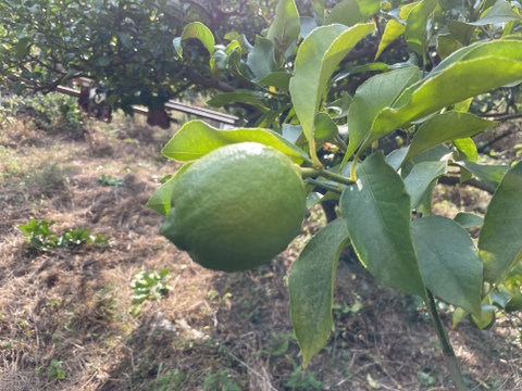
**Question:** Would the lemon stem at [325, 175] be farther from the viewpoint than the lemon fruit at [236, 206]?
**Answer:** yep

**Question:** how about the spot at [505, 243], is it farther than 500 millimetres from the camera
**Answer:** nope

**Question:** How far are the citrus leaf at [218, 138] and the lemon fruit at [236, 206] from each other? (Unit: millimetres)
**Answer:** Best guess: 64 millimetres.

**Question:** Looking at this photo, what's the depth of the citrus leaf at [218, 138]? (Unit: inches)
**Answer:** The citrus leaf at [218, 138] sits about 13.0 inches away.

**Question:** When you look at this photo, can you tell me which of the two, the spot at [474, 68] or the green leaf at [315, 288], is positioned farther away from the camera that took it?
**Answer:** My answer is the green leaf at [315, 288].

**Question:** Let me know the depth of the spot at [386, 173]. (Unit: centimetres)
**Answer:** Its depth is about 29.8 centimetres.

